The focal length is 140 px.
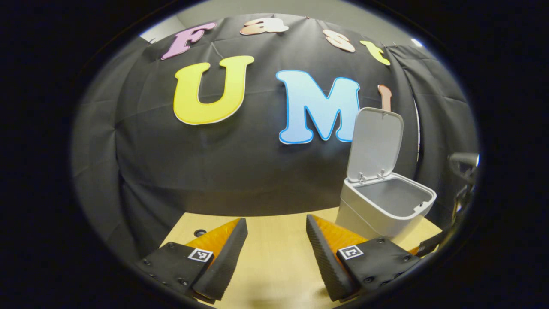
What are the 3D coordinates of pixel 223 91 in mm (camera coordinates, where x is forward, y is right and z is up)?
(404, -180, 255)

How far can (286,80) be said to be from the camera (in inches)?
16.52

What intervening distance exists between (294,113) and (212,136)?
29.8cm

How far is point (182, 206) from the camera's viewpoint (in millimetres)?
507

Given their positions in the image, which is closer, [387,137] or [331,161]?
[387,137]

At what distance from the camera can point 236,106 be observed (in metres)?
0.410

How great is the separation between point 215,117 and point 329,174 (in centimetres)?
49.0

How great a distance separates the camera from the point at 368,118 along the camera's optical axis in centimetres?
23.9

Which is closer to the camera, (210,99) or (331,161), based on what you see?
(210,99)

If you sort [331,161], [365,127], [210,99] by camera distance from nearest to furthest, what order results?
[365,127] → [210,99] → [331,161]

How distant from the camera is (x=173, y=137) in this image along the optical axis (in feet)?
1.400

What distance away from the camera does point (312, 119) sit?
0.454 metres

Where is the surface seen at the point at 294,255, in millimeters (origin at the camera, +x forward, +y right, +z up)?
(329, 65, -371)

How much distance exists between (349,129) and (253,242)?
61.1 centimetres

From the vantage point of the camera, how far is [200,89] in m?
0.393

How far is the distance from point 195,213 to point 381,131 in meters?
0.789

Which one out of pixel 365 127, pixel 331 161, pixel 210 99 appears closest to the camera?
pixel 365 127

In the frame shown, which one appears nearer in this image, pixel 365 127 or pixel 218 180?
pixel 365 127

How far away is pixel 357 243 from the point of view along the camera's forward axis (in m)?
0.067

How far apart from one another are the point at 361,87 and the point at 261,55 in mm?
468

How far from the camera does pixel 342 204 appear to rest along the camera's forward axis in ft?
0.929

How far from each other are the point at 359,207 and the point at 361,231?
60 mm

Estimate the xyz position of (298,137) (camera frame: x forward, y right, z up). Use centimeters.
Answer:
(45.2, 8.2, 7.2)
